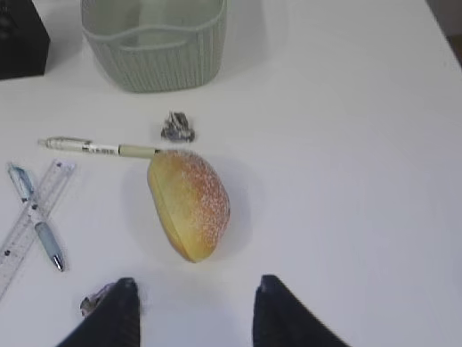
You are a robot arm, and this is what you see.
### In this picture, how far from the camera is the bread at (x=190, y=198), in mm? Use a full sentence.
Relative to the camera, the bread at (x=190, y=198) sits at a depth of 354 mm.

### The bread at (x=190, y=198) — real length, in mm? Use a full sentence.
The object referred to as the bread at (x=190, y=198) is roughly 97 mm long.

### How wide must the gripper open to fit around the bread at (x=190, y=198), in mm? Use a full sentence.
Edge to edge, the bread at (x=190, y=198) spans 59 mm.

